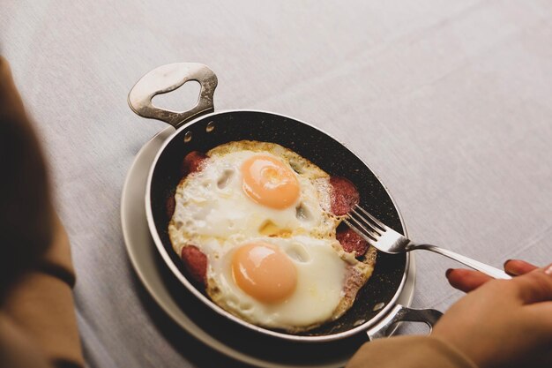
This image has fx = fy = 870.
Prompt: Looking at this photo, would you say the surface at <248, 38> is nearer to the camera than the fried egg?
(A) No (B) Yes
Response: A

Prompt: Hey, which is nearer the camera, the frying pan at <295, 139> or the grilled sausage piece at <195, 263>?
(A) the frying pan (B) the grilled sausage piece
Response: B

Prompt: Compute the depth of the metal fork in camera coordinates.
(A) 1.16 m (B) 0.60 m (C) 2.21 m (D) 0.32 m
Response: B

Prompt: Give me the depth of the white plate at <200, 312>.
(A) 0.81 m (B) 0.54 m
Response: B

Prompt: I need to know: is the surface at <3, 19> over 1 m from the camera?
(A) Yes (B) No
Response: B

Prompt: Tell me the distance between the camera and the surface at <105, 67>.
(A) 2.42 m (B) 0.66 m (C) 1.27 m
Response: B

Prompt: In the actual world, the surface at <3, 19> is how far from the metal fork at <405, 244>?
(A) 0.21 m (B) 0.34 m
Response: B

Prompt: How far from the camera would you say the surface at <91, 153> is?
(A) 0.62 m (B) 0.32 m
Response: A

